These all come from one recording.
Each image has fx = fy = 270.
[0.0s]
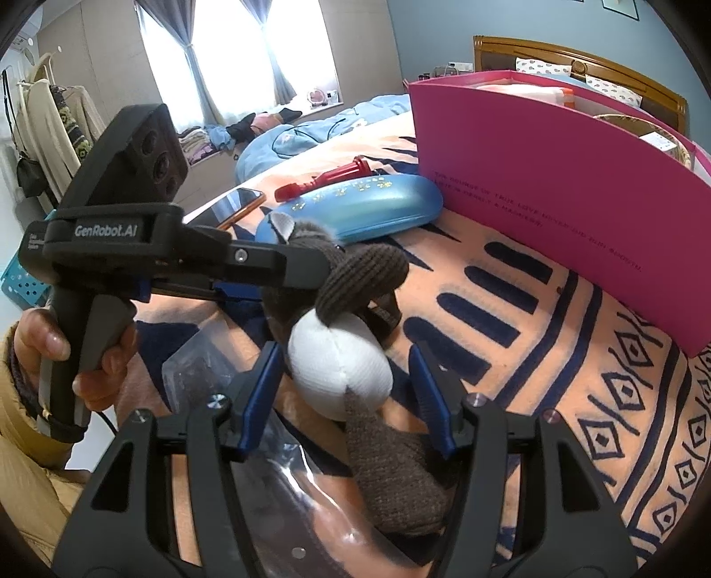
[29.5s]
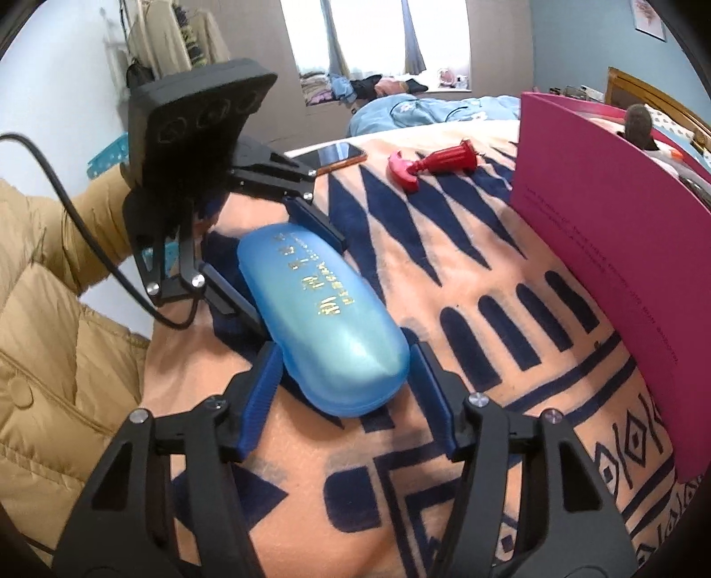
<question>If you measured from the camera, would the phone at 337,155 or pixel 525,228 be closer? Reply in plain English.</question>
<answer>When the phone at 337,155 and pixel 525,228 are compared by distance to the camera, the closer is pixel 525,228.</answer>
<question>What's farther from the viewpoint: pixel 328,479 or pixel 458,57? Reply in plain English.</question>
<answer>Measured from the camera, the farther of pixel 328,479 and pixel 458,57 is pixel 458,57.</answer>
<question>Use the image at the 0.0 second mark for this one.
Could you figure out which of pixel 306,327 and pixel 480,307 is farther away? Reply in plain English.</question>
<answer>Seen from the camera, of pixel 306,327 and pixel 480,307 the further one is pixel 480,307.</answer>
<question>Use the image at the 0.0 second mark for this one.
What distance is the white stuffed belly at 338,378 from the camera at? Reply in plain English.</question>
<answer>The white stuffed belly at 338,378 appears at a camera distance of 9.2 centimeters.</answer>
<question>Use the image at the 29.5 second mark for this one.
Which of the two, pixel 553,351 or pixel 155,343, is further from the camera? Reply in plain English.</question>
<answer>Out of pixel 553,351 and pixel 155,343, the one further from the camera is pixel 155,343.</answer>
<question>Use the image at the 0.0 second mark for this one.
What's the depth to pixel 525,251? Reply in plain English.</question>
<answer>The photo places pixel 525,251 at a depth of 16.2 centimeters.</answer>
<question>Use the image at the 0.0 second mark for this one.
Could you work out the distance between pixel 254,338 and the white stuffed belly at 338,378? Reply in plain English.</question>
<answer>From pixel 254,338 to the white stuffed belly at 338,378 it is 9.0 centimeters.</answer>
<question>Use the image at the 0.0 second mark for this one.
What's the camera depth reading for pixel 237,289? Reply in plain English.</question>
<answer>The camera is separated from pixel 237,289 by 16.7 centimeters.</answer>
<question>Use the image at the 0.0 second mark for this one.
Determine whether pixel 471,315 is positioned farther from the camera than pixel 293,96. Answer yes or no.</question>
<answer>no</answer>
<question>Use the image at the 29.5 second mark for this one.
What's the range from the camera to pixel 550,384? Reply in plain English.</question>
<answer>The distance between the camera and pixel 550,384 comes out to 10.6 centimeters.</answer>
